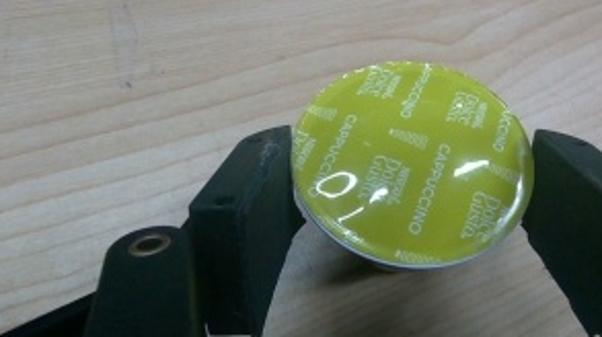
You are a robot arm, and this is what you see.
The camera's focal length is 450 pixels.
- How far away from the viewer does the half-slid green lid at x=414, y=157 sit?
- Estimated at 3.6 in.
